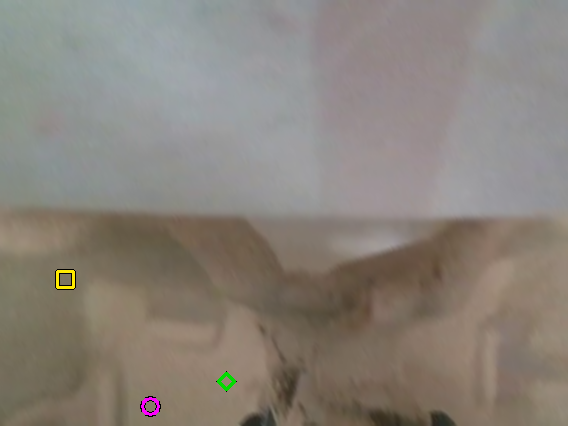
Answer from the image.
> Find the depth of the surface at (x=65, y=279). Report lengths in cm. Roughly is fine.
13
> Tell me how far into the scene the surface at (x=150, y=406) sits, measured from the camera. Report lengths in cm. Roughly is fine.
13
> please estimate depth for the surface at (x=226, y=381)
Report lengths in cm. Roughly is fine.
12
